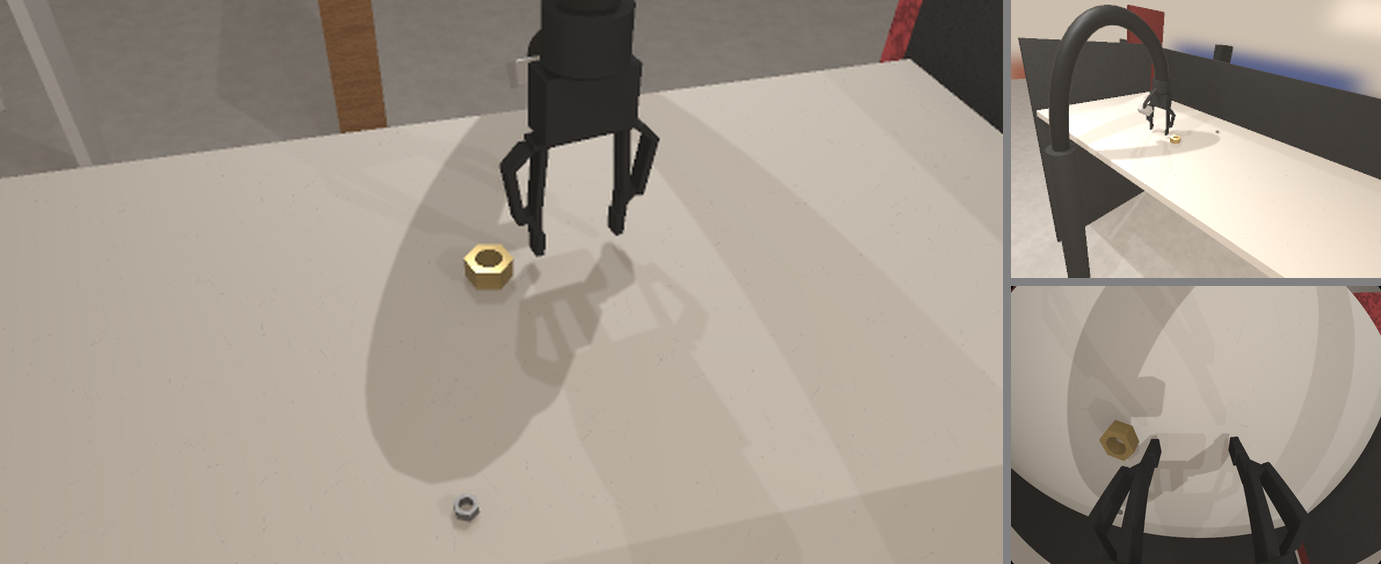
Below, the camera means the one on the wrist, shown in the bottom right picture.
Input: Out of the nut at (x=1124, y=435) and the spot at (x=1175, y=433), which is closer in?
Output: The nut at (x=1124, y=435).
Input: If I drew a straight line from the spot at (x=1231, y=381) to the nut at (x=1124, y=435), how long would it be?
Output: 118 millimetres.
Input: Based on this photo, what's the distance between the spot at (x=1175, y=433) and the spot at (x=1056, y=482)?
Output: 400 millimetres.
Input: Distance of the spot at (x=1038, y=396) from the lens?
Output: 118 millimetres.
